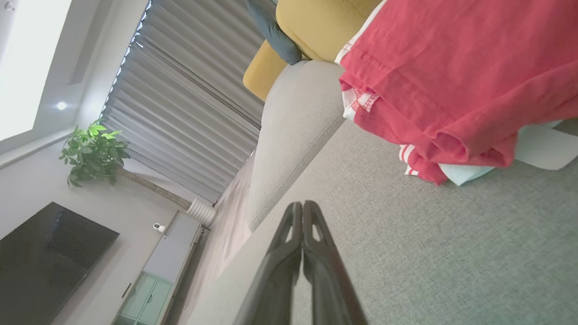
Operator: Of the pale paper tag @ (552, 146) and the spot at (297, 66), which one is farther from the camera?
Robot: spot at (297, 66)
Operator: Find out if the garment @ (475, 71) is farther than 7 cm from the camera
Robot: Yes.
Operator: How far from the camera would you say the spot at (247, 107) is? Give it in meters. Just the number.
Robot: 3.860
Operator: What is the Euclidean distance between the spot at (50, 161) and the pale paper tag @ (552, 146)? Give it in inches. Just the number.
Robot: 161.3
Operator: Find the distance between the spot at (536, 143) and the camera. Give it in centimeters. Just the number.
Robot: 13.8
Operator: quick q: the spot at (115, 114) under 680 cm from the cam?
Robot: Yes.
